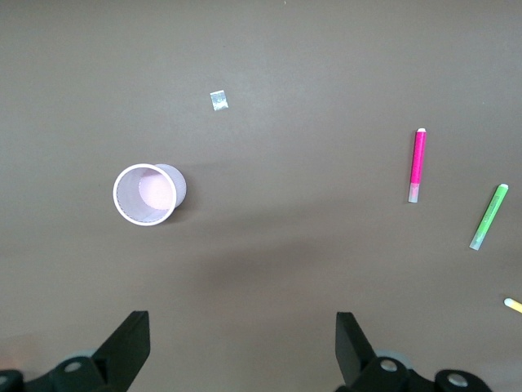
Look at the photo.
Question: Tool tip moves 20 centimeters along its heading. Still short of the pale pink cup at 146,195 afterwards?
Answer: yes

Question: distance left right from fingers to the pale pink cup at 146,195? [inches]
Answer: 7.5 inches to the left

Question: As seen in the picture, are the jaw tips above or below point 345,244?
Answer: below

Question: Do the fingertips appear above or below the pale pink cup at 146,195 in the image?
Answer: below

